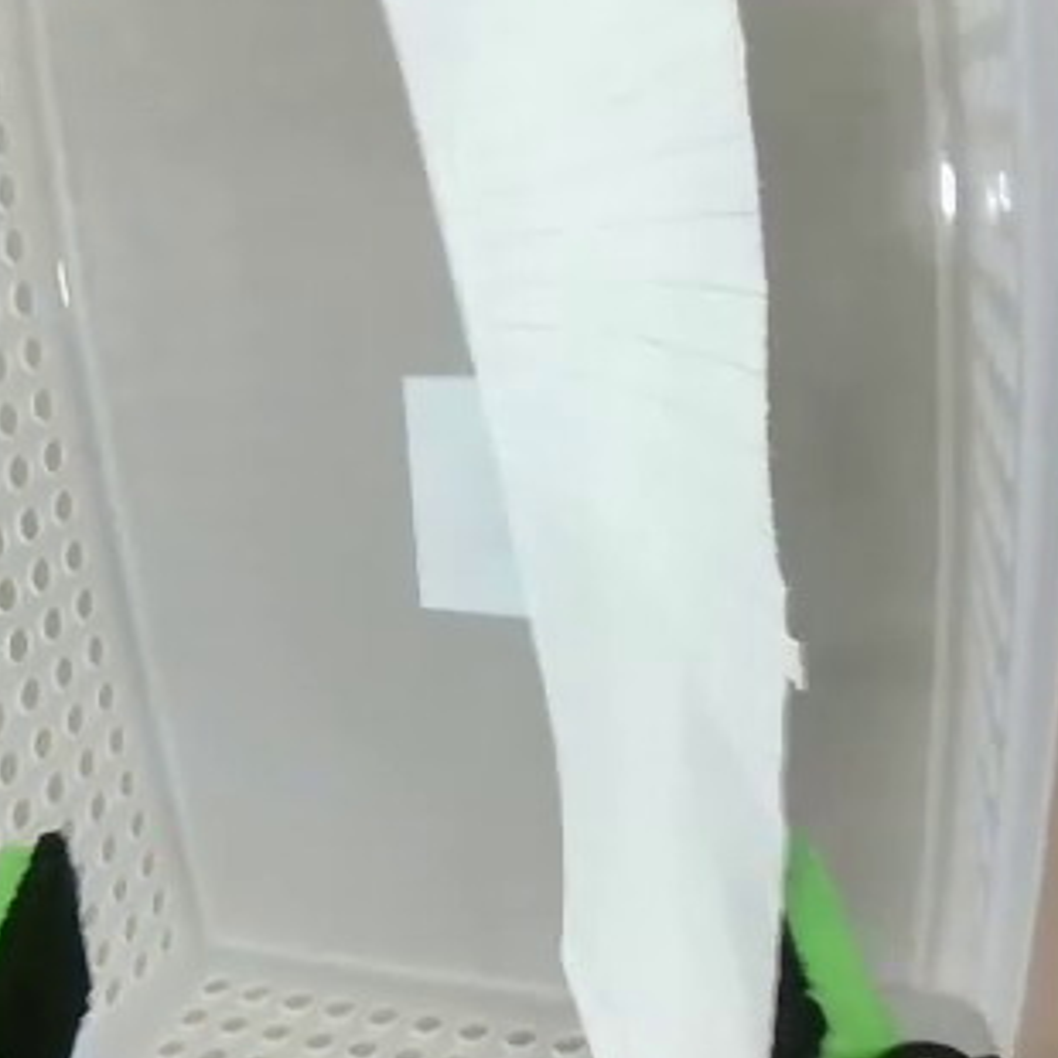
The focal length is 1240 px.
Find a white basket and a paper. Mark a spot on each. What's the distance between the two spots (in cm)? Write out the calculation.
White basket: at (80, 155), depth ≈ 25.6 cm
Paper: at (462, 523), depth ≈ 25.1 cm
Offset across the image ≈ 11.6 cm
Depth offset = 25.6 − 25.1 = 0.5 cm
Total distance = √(offset across the image² + depth offset²) = √(11.6² + 0.5²) = 11.6 cm
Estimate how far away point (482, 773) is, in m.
0.270
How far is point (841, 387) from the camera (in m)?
0.215
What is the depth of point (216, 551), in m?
0.275
